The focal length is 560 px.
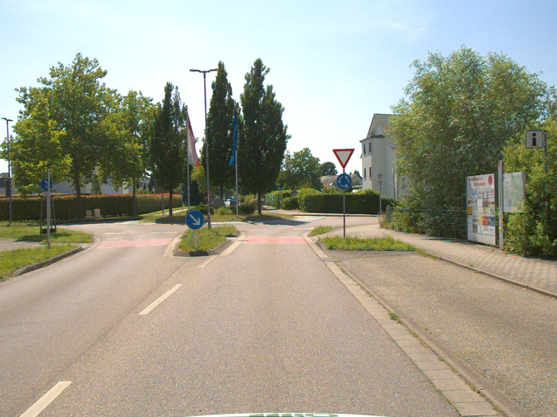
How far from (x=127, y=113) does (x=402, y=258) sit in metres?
45.8

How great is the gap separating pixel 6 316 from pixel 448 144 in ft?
63.9

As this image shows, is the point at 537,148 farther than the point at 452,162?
No

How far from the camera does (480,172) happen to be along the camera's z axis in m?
20.4

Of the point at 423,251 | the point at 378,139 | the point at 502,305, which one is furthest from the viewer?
the point at 378,139

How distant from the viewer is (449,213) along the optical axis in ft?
72.7

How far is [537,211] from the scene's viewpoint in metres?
14.2

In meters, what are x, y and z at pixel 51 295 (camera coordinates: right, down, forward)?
(-4.08, 1.49, 10.02)

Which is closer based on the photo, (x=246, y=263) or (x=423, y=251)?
(x=246, y=263)

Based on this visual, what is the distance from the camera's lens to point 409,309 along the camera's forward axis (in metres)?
8.28

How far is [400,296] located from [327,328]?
2.67 meters

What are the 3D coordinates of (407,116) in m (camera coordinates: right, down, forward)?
(4.97, -3.35, 21.71)

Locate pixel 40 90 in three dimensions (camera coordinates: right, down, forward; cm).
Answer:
(-2230, -1055, 5203)

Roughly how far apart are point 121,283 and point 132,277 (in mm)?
861

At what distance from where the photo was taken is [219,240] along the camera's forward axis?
19919 mm

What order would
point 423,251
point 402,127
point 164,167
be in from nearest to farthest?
point 423,251 < point 402,127 < point 164,167

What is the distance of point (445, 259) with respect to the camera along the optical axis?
14.4 m

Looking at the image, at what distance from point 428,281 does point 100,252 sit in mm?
12863

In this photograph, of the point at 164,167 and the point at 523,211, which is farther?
the point at 164,167

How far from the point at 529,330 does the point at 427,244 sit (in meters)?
11.8

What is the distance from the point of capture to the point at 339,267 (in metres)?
14.1

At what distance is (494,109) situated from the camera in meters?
20.0

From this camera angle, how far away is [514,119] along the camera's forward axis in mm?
20593
